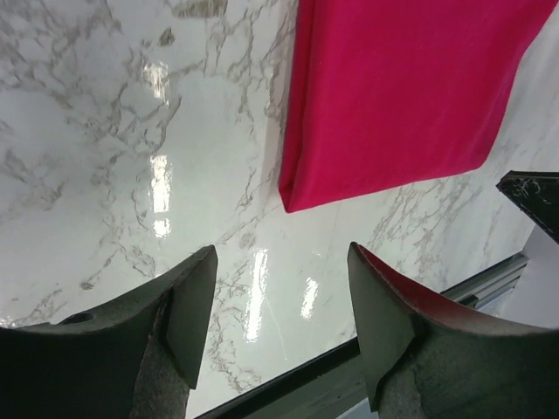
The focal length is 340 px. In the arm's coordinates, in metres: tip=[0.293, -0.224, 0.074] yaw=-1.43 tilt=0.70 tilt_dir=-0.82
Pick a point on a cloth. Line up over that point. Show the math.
Cloth: at (403, 82)
Spot straight below the gripper: (216, 197)
Error right in the image ≈ 0.133 m
Error up in the image ≈ 0.053 m
Image right, in the arm's axes = (cos(yaw), sin(yaw)) = (cos(-1.43), sin(-1.43)) = (0.140, -0.990)
Image up, in the arm's axes = (-sin(yaw), cos(yaw)) = (0.990, 0.140)
Move = error right × image right + error up × image up = 0.133 × (0.140, -0.990) + 0.053 × (0.990, 0.140) = (0.071, -0.124) m
Goal = tip + move = (0.293, -0.224) + (0.071, -0.124) = (0.364, -0.348) m
Length of the move = √(0.071² + (-0.124)²) = 0.143 m
Lined up to begin with (within 0.02 m)? 0.143 ≥ 0.02, so no
